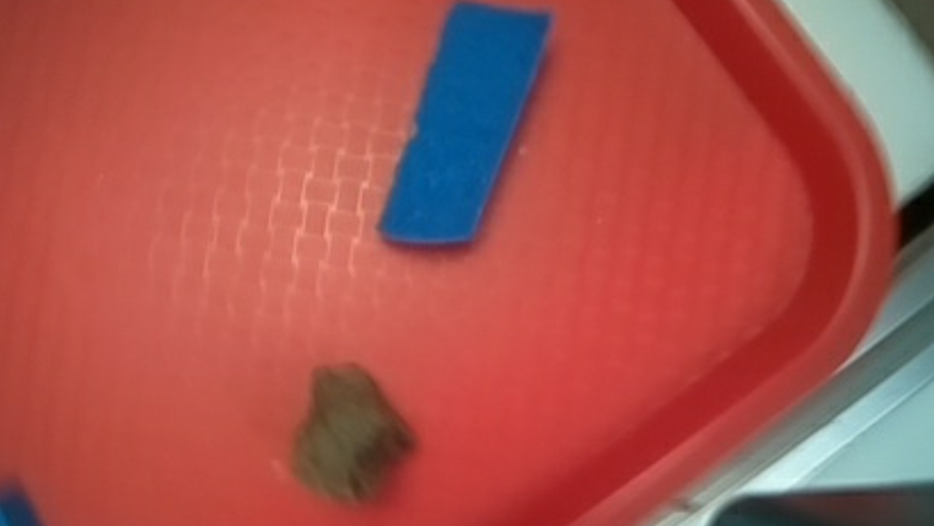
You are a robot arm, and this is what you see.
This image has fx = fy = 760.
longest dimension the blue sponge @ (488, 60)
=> 71 mm
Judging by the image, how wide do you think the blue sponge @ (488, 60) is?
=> 27 mm
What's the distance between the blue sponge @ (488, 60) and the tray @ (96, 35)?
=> 119 mm
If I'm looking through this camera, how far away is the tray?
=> 222 mm
